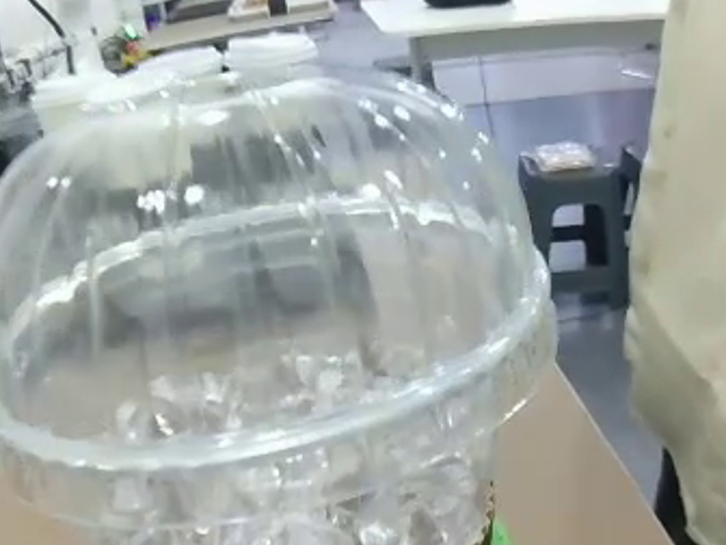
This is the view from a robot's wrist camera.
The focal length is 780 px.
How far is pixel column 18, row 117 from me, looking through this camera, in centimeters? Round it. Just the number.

231

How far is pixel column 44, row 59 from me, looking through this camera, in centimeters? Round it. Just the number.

252

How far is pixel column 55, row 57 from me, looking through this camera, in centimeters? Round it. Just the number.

249

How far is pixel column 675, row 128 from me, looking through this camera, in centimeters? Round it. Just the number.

42

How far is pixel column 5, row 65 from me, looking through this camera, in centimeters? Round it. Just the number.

247

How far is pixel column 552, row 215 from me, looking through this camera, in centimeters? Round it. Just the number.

216

